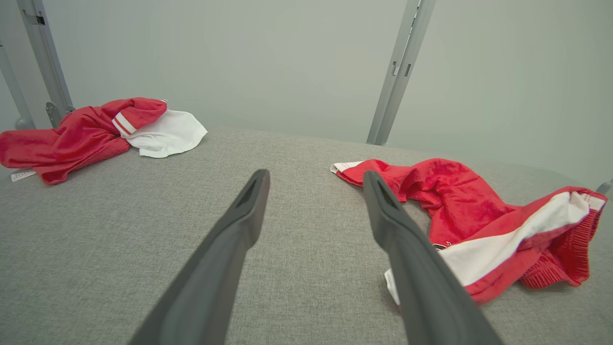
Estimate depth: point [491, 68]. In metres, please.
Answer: approximately 0.673 m
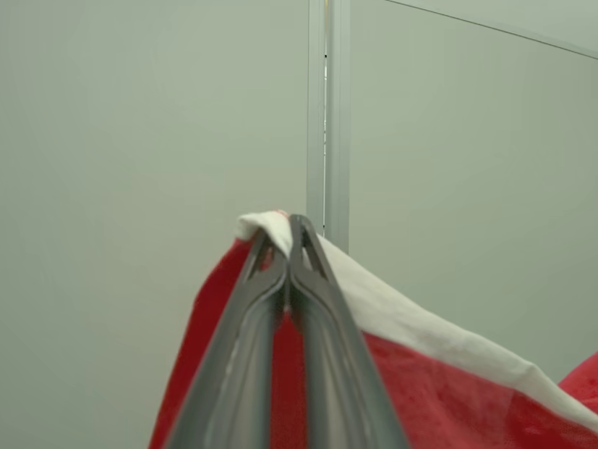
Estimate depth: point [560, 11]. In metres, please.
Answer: approximately 0.756 m
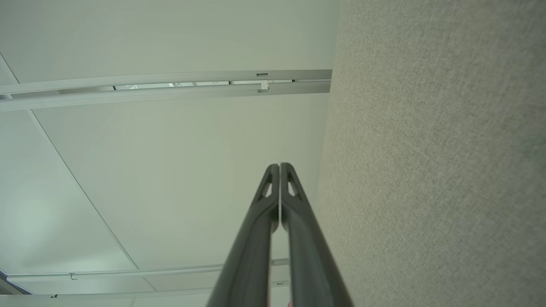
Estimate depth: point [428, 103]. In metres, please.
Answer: approximately 0.156 m
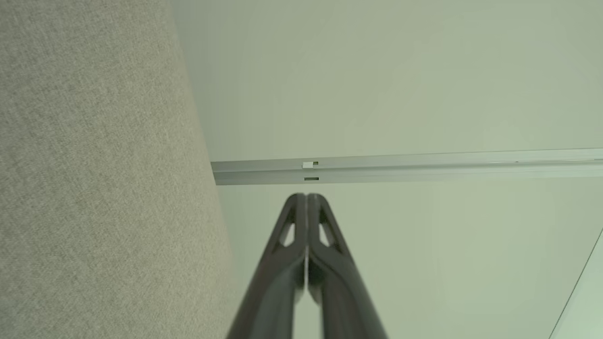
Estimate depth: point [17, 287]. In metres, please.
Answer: approximately 0.147 m
